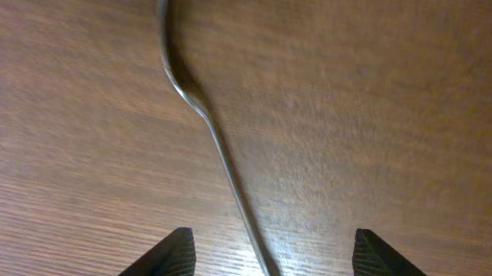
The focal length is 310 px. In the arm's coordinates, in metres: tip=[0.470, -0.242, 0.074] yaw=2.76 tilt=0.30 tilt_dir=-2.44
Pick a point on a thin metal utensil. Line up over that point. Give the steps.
Thin metal utensil: pixel (184, 85)
Where the gripper would land: (250, 166)
Error right in the image ≈ -0.034 m
Error up in the image ≈ 0.045 m
Image right, in the arm's axes = (cos(yaw), sin(yaw)) = (cos(2.76), sin(2.76)) = (-0.928, 0.372)
Image up, in the arm's axes = (-sin(yaw), cos(yaw)) = (-0.372, -0.928)
Move = error right · image right + error up · image up = -0.034 · (-0.928, 0.372) + 0.045 · (-0.372, -0.928) = (0.015, -0.054) m
New position = tip + move = (0.470, -0.242) + (0.015, -0.054) = (0.485, -0.296) m
Length of the move = √(0.015² + (-0.054)²) = 0.056 m
Already lined up (within 0.02 m)? 0.056 ≥ 0.02, so no
